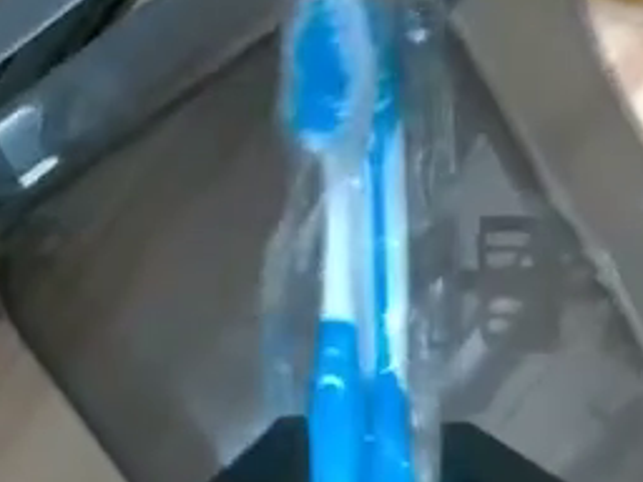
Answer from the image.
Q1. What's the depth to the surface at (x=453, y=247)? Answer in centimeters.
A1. That's 17.9 cm.

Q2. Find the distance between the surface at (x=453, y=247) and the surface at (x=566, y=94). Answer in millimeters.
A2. Somewhere around 40 mm.

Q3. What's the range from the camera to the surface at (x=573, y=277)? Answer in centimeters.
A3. Somewhere near 18.0 cm.

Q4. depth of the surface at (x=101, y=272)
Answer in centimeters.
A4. The depth is 18.3 cm.

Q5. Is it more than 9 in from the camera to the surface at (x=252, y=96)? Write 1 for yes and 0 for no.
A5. 0

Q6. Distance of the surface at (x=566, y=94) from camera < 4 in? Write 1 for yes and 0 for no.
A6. 0

